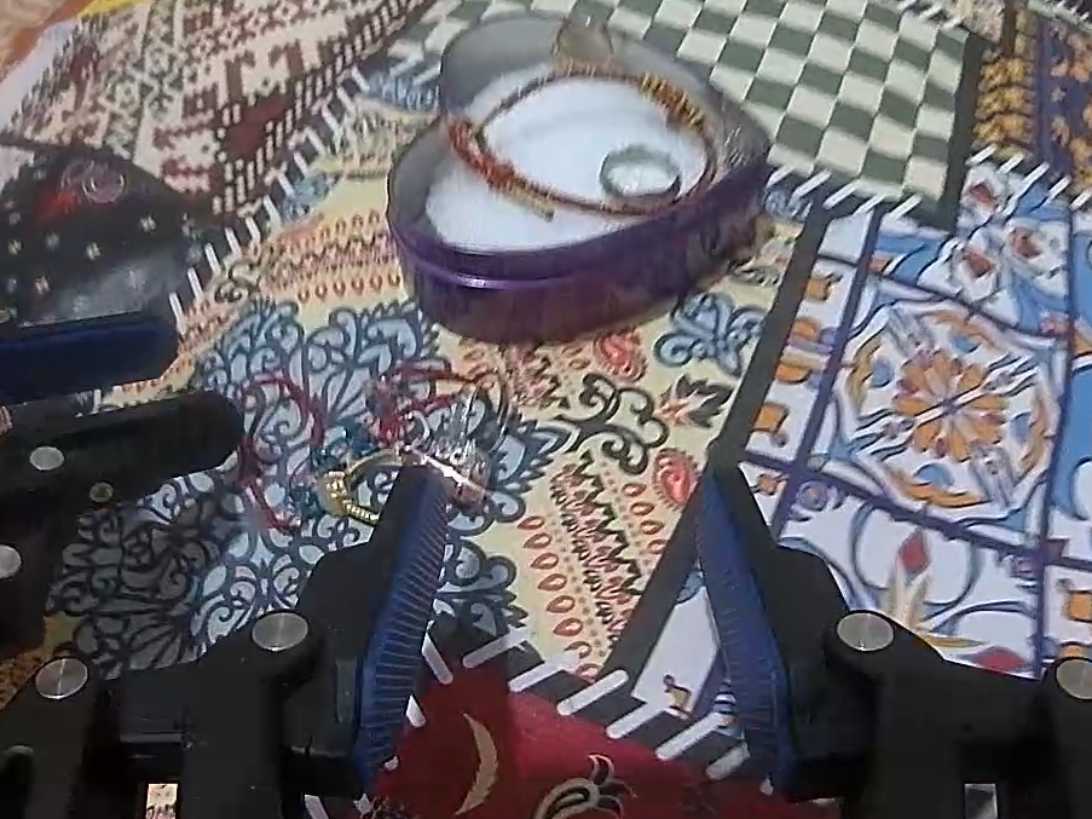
The width across the purple heart-shaped box works out to eighty-seven millimetres.
Along the camera's viewing axis, the patchwork bedspread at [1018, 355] is one hundred seventy-eight millimetres out.
